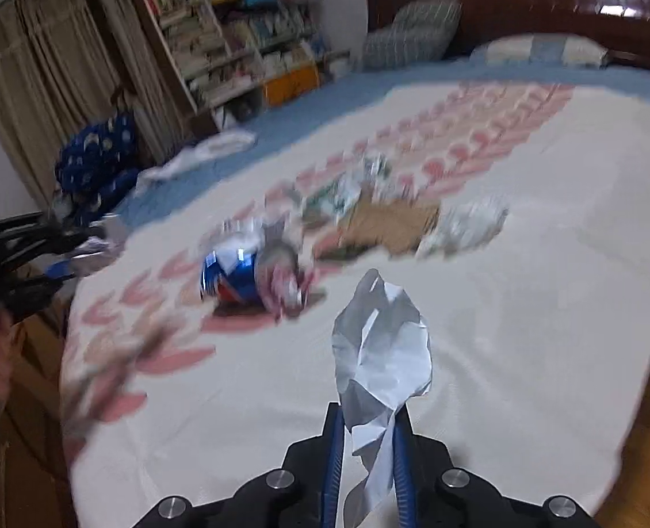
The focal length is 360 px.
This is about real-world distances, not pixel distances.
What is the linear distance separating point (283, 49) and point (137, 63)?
104.3 cm

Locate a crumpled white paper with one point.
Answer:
(383, 346)

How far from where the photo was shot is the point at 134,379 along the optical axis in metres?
0.263

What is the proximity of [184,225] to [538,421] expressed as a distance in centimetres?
65.5

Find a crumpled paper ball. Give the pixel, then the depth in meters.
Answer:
(471, 225), 0.289 meters

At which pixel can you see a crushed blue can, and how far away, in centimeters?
(236, 274), 30.2 centimeters

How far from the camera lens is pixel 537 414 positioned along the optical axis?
0.148 meters

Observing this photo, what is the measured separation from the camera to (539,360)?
17.3cm

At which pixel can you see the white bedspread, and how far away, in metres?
(538, 306), 0.205 metres

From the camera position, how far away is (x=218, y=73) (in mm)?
2050

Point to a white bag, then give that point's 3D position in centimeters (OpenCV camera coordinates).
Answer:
(204, 156), at (-44.8, -40.8, 122.6)

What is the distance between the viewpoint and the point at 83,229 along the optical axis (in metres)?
0.258

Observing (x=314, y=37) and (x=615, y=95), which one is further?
(x=314, y=37)

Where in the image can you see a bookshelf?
(227, 24)

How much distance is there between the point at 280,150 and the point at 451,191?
1.956ft

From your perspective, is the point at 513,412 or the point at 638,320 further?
the point at 638,320

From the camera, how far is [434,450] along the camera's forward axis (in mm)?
85

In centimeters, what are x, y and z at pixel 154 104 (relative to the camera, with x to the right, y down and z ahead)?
(-116.1, -111.7, 203.1)

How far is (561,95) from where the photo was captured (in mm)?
599

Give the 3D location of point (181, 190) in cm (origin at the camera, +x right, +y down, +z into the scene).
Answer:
(-42.2, -22.8, 97.1)

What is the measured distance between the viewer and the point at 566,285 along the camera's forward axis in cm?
21.2

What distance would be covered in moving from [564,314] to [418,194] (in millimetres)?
262
